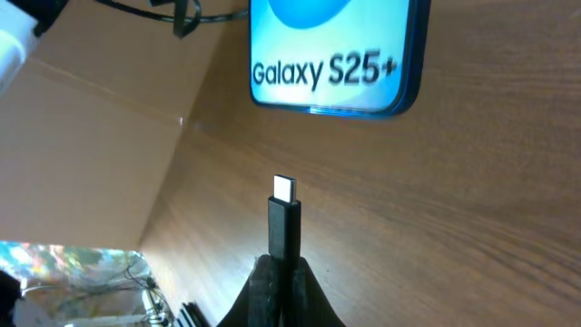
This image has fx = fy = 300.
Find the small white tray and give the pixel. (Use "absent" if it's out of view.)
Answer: absent
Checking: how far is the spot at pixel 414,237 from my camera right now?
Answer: 32.4 cm.
